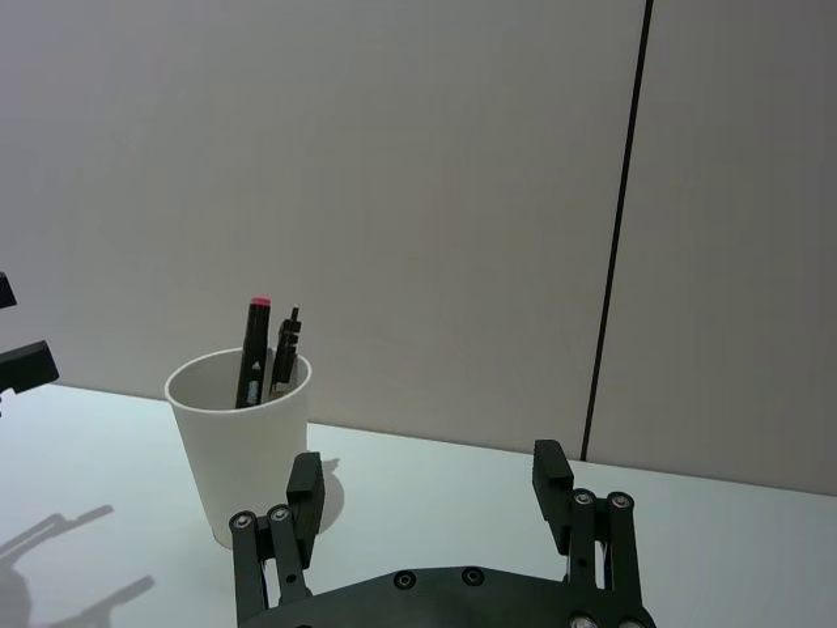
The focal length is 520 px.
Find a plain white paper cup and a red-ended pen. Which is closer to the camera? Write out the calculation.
Plain white paper cup: at (242, 450), depth ≈ 29.8 cm
Red-ended pen: at (254, 352), depth ≈ 35.3 cm
Comparison: 29.8 < 35.3
Closer to the camera: plain white paper cup
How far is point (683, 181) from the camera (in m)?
0.34
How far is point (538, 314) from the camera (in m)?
0.40
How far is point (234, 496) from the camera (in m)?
0.32
